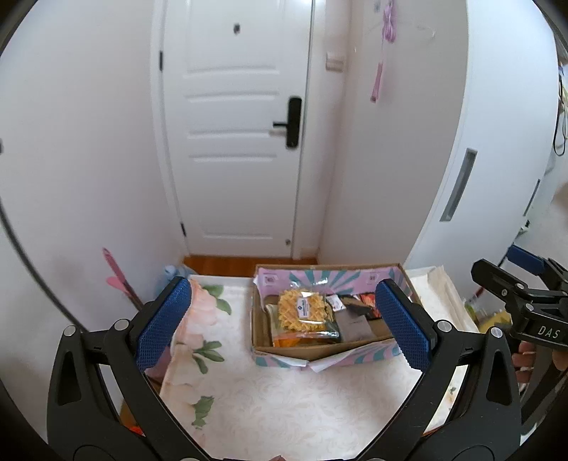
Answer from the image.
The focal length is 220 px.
> Report the depth value at the point at (236, 265). Roughly is fine.
1.5 m.
> Is the separation between the point at (229, 257) and the camera under 0.6 m?
No.
> How much more depth does the point at (284, 240) have than the point at (287, 170)? Roughly is fine.
0.3 m.
> Please tell me the depth of the point at (241, 133) as seen from the camera. Roughly is fine.
1.1 m.
> How far back from the lens is the point at (359, 191)? Roughly is fine.
0.9 m.
> Tell me the distance from the camera to the point at (333, 263). Roughly is fine.
1.2 m.
